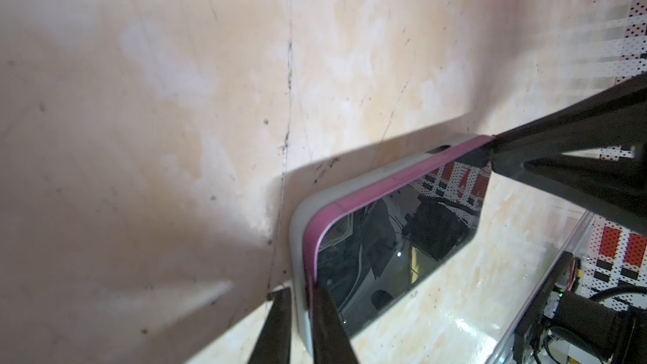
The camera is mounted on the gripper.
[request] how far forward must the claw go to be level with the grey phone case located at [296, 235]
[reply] 1.1 centimeters
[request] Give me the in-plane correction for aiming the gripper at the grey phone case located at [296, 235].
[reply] Left: 0.1 centimeters; up: 2.2 centimeters
